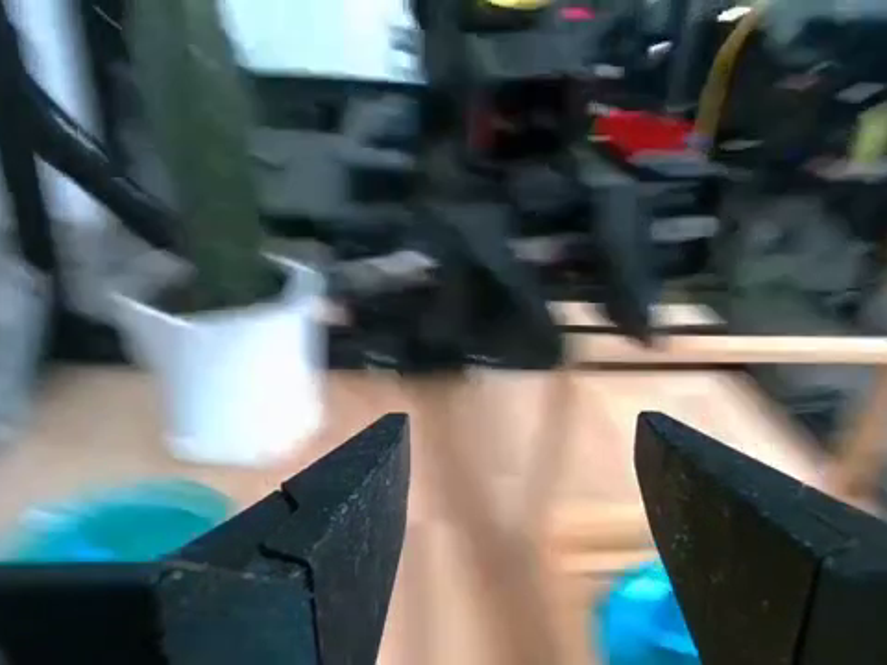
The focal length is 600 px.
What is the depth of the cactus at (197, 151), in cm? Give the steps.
Actual size ≈ 5.9 cm
Edges: (159, 158), (249, 143)
Apparent size = sqrt((249 - 159)^2 + (158 - 143)^2) = 91 px
Depth = focal length * actual size / apparent size = 600 * 5.9 / 91 = 38.9 cm
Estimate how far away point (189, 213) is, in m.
0.417
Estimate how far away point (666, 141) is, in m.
2.620
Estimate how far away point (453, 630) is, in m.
0.372
